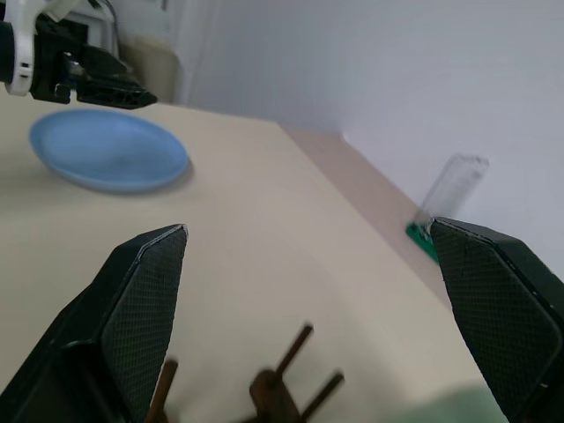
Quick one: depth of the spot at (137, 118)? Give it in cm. 53.6
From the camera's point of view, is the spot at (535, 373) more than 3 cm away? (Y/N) Y
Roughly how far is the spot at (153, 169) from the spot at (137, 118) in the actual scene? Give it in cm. 12.0
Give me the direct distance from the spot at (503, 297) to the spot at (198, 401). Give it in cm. 25.3
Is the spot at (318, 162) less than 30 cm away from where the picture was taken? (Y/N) N
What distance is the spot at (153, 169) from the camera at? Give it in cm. 47.0
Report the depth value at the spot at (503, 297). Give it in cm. 7.0
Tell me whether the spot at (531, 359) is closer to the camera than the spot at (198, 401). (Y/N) Y
